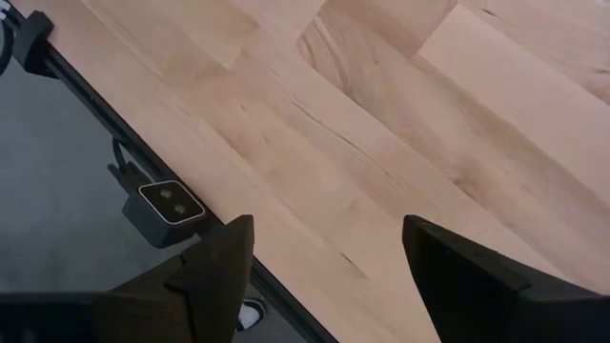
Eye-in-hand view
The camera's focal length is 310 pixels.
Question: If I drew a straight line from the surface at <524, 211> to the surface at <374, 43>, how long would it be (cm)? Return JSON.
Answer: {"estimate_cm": 15.4}

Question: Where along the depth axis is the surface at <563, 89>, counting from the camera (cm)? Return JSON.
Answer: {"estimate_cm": 19.0}

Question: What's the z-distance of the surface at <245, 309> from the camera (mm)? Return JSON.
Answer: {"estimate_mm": 1190}

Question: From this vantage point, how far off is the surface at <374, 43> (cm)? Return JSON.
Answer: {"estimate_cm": 22.4}

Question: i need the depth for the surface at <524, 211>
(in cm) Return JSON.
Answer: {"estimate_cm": 20.1}

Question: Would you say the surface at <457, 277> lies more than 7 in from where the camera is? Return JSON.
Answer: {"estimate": false}

